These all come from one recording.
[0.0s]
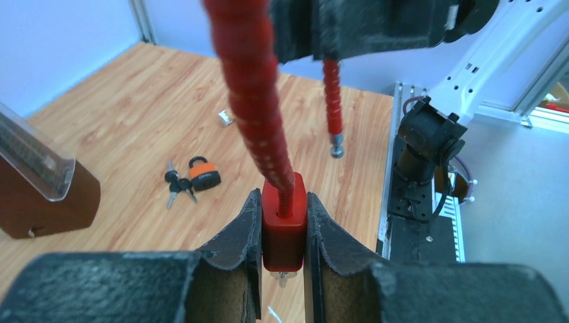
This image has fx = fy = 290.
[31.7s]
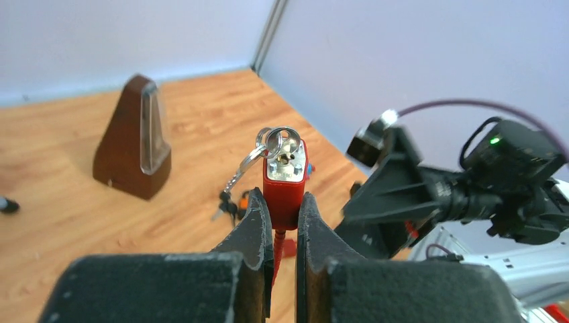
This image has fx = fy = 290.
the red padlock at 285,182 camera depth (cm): 11.7
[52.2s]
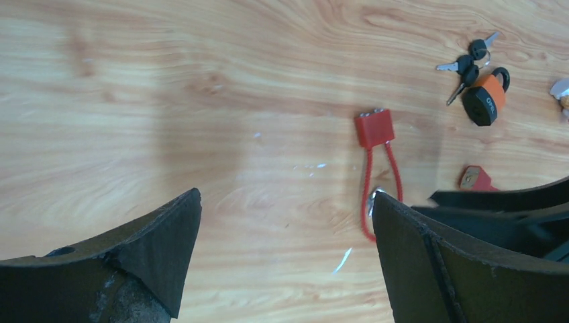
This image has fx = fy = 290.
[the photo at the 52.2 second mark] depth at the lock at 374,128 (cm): 27.7
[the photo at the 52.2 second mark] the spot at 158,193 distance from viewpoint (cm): 23.2
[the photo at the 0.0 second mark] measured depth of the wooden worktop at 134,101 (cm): 63.3
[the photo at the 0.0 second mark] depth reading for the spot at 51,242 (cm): 40.9
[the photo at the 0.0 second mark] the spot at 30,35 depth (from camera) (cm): 57.5
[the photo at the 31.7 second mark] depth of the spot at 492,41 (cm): 59.9
